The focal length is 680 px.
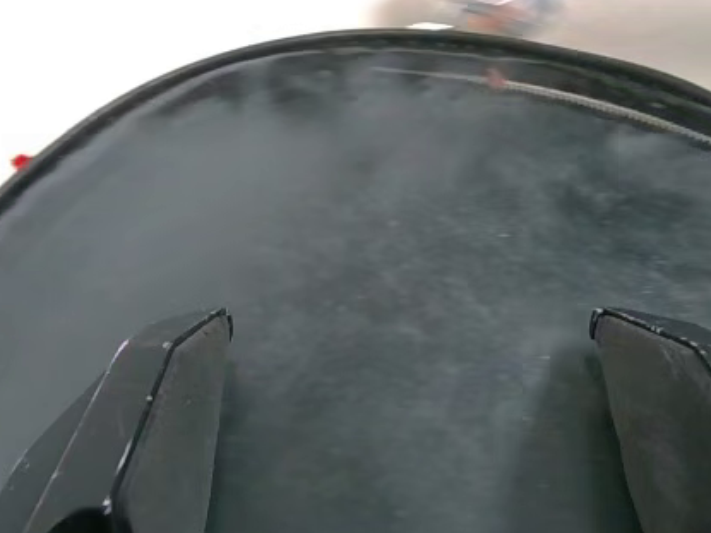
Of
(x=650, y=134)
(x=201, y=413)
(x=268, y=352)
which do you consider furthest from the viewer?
(x=650, y=134)

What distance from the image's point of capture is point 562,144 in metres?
0.145

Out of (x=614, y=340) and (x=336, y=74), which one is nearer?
(x=614, y=340)

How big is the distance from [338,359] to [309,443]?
15 millimetres

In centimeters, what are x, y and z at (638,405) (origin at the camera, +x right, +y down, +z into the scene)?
(3.7, 1.8, 8.9)

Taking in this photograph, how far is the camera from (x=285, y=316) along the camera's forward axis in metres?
0.118

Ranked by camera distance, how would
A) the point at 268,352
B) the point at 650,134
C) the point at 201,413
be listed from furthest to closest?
the point at 650,134 > the point at 268,352 > the point at 201,413

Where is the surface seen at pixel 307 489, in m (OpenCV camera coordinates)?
(-0.007, 0.032, 0.097)

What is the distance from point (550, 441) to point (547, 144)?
0.232ft

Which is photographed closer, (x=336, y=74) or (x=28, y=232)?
(x=28, y=232)

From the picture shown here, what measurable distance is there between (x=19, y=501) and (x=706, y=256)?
0.375ft

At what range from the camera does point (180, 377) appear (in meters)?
0.076

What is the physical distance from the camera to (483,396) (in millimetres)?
105

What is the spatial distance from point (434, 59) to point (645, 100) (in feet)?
0.167

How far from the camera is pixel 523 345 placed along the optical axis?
4.35 inches

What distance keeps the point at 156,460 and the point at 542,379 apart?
2.48 inches

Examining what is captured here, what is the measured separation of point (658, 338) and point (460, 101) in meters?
0.089

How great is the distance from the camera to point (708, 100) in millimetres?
153

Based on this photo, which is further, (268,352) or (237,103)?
(237,103)

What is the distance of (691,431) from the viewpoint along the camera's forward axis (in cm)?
7.3

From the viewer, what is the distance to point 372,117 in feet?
0.512

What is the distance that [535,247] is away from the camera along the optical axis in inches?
4.91

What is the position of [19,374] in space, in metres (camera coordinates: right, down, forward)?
(-0.054, 0.017, 0.108)
